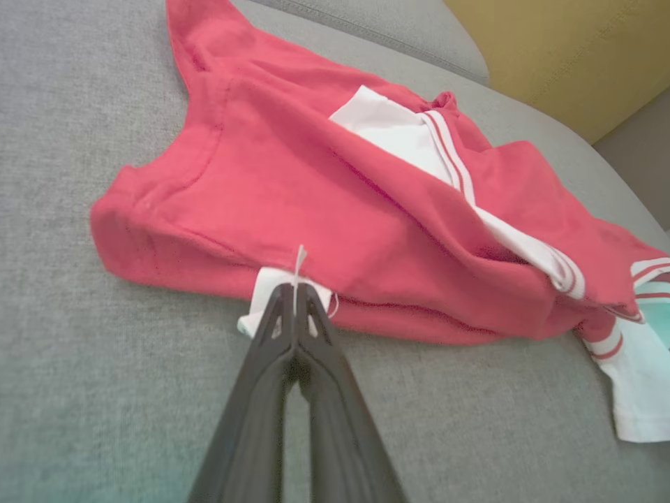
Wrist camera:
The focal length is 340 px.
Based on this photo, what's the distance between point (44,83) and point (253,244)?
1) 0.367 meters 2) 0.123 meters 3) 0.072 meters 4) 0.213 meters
2
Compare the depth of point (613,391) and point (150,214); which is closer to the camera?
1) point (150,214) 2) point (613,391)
1
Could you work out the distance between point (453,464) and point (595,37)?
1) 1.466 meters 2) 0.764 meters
2
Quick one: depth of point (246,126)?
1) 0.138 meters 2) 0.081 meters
1
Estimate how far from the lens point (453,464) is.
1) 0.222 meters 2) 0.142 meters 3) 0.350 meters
2
